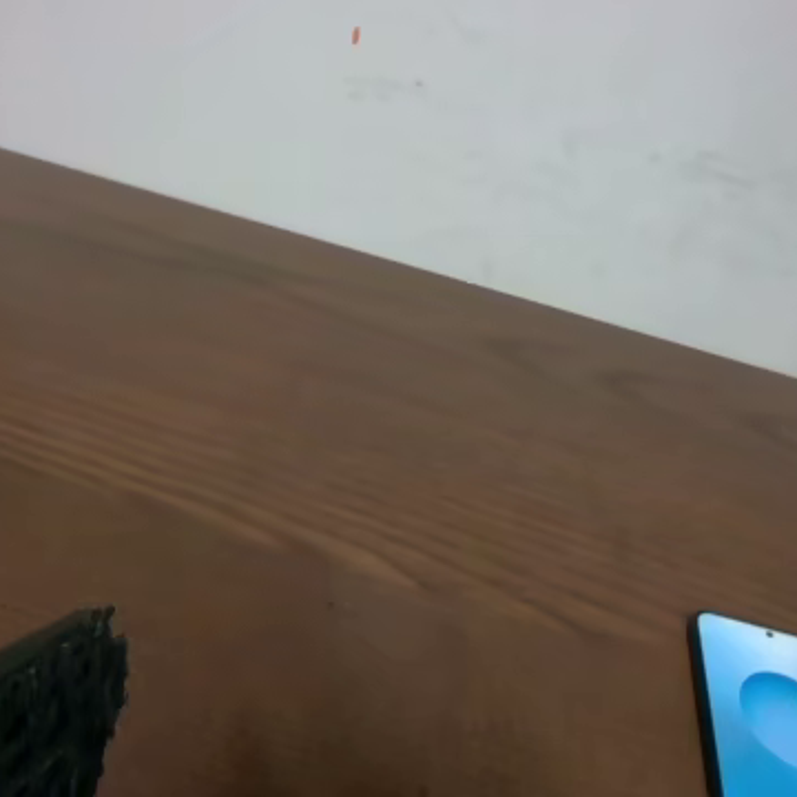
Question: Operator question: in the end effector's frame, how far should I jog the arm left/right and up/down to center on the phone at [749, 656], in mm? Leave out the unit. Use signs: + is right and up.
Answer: (+126, -175)

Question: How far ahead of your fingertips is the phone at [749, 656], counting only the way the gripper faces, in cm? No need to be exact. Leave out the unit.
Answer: 17

